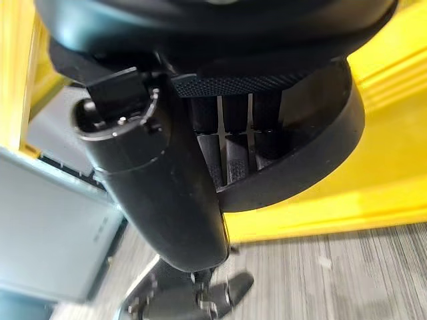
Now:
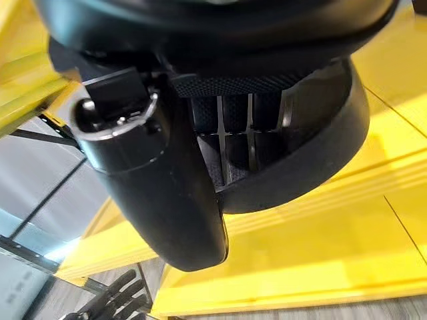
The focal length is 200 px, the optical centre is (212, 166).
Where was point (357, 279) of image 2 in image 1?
[422, 198]
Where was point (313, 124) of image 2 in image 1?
on the gripper
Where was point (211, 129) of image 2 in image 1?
moved
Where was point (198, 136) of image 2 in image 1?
moved
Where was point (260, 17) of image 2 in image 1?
on the gripper
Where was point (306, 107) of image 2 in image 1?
on the gripper
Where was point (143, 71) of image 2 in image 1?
on the gripper
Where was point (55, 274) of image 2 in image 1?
hidden
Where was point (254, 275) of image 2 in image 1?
[303, 204]
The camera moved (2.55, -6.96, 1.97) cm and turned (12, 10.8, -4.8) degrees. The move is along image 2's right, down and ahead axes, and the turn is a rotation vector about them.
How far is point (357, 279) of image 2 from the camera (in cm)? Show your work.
Same point in image 1: (422, 198)
Lens distortion: small
Without the rotation = (422, 198) rotated by (-12, -10.8, 4.8) degrees = (360, 249)
Disparity in y = 249 - 279 = -30 px
Pixels from centre = 249 - 166 = 83 px
Depth = (focal length * move down - pixels from centre * move ahead) / disparity = (200 * (-6.96) - 83 * 1.97) / (-30) = (-1392 - 163.51) / (-30) = -1555.51 / (-30) = 51.9 cm
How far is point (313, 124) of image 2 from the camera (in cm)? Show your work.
Same point in image 1: it moves with the camera, so can't triangulate
Estimated depth: about 10.2 cm
